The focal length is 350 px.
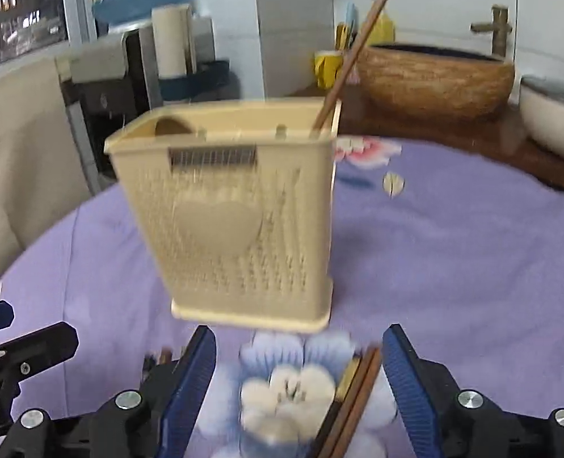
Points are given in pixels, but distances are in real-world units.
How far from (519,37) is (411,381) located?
1.07 metres

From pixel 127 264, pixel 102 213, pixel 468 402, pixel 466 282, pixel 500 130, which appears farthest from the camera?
pixel 500 130

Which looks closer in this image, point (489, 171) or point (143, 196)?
point (143, 196)

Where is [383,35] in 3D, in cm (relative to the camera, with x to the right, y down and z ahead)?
(29.7, -58.4, 90.2)

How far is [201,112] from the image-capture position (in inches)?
9.41

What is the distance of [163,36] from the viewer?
2.125 feet

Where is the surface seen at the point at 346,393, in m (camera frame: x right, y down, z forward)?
(0.042, 0.107, 0.208)

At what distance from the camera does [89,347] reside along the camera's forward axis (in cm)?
25.5

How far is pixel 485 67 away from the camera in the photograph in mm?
540

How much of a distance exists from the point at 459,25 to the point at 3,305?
45.11 inches

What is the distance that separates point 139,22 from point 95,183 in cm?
53.2

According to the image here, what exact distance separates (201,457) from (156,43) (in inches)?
30.54

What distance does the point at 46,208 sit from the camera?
88.4 cm

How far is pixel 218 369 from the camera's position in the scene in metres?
0.24

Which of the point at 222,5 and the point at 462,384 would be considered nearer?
the point at 462,384

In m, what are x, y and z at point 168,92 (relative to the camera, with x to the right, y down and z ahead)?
(-0.260, -0.311, 0.727)

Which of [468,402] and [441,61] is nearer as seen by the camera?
[468,402]

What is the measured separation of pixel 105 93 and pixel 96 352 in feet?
2.44

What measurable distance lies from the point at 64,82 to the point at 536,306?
1151 millimetres

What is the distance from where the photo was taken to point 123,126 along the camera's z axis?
844 millimetres

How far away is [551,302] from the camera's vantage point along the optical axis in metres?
0.23

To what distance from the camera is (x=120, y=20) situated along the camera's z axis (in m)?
0.71

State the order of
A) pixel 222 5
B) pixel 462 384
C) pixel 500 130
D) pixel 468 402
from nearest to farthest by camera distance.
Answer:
pixel 468 402
pixel 462 384
pixel 500 130
pixel 222 5
